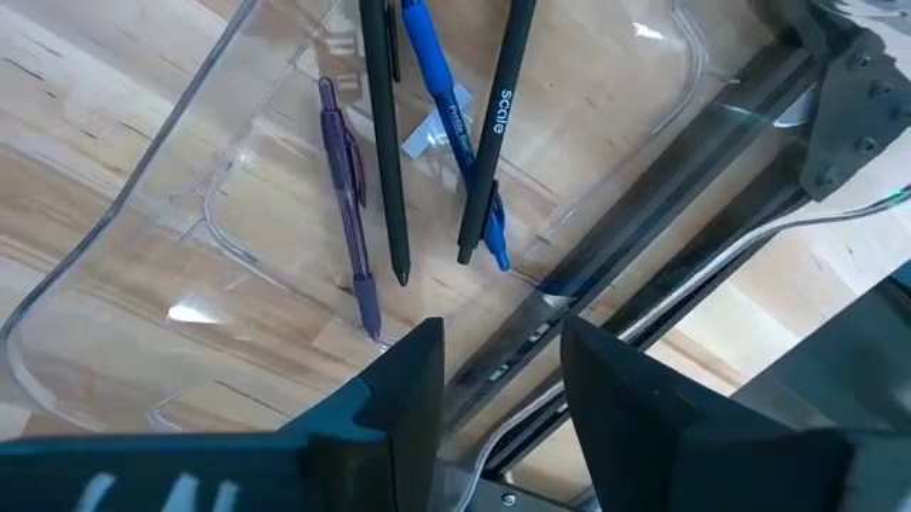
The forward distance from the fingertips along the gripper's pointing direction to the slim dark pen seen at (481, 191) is 12cm.
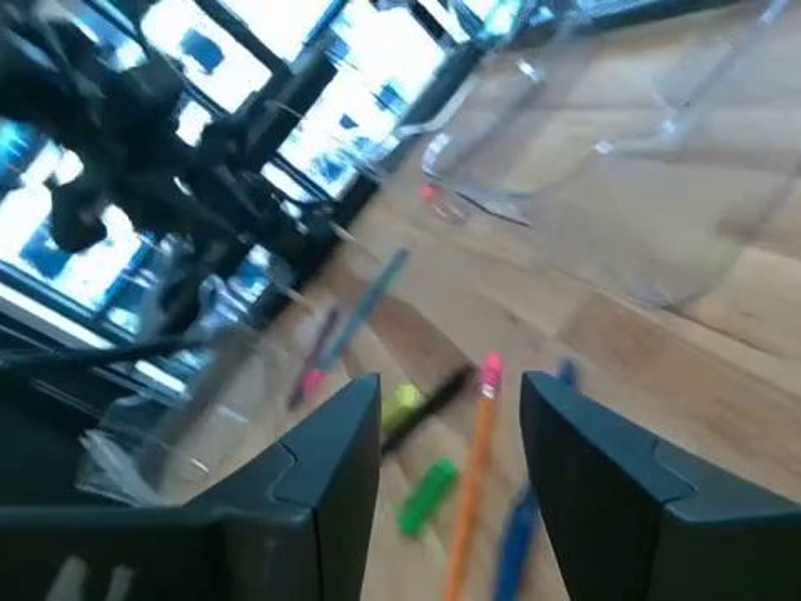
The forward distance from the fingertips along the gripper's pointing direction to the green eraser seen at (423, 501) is 17cm.
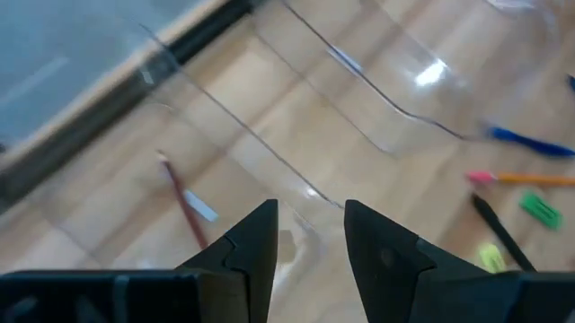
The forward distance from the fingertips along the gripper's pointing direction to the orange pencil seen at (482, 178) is 22cm.
